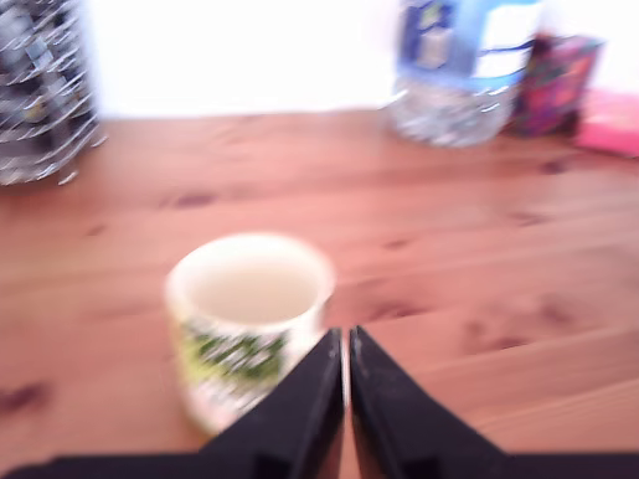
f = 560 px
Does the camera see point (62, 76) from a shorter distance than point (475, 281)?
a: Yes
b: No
b
